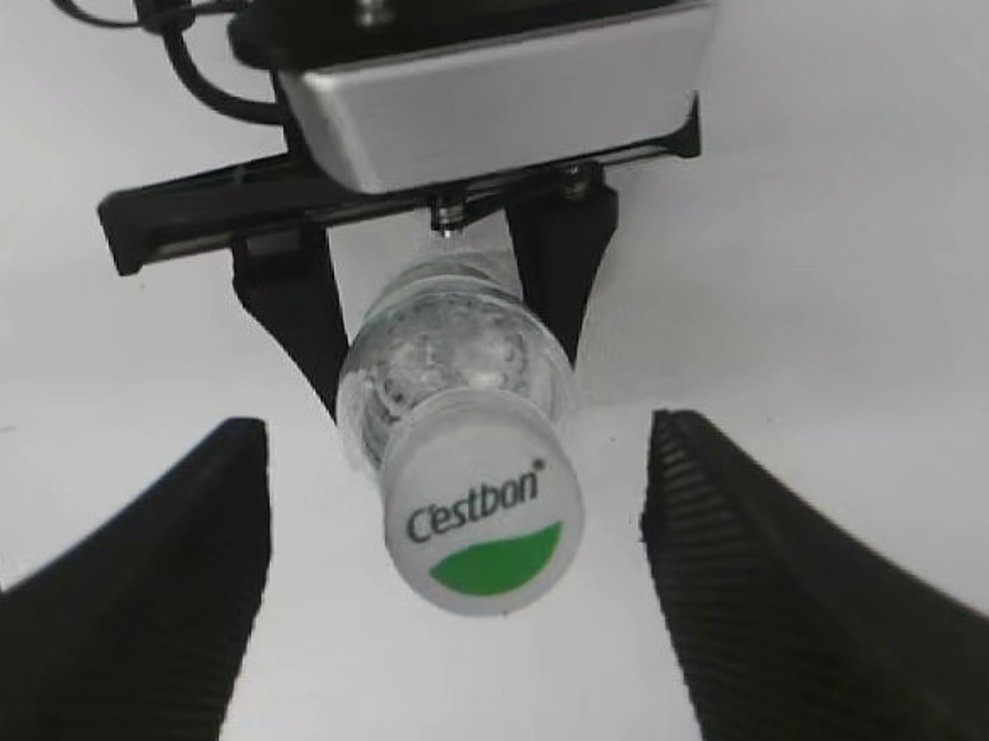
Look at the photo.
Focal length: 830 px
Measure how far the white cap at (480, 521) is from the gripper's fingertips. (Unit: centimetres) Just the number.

0.7

